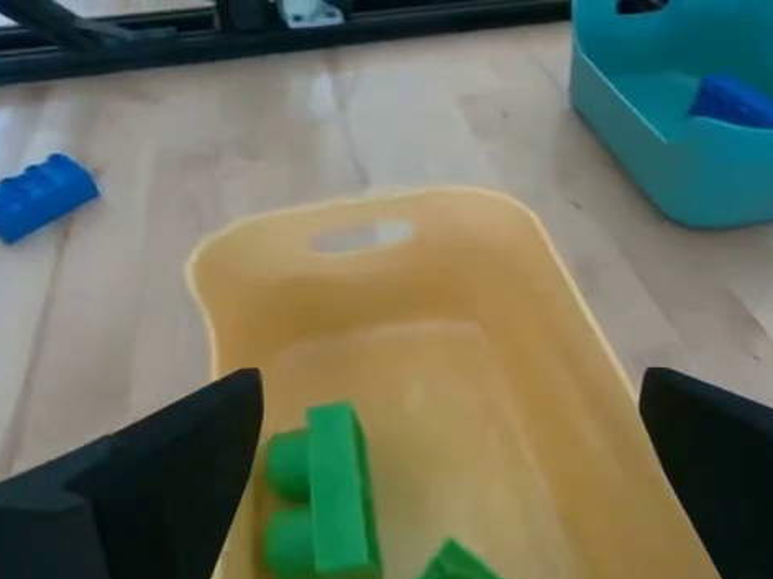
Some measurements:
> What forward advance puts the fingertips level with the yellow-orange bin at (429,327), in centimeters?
14.5
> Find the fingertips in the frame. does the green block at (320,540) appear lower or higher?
Lower
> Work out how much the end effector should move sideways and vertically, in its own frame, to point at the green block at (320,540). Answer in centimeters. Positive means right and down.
(-3.7, 8.0)
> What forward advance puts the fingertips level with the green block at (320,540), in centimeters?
3.9
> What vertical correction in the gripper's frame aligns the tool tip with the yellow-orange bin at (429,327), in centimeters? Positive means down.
5.0
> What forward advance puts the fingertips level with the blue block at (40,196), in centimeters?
22.1
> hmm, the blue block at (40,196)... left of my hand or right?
left
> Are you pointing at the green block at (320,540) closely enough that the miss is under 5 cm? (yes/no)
No
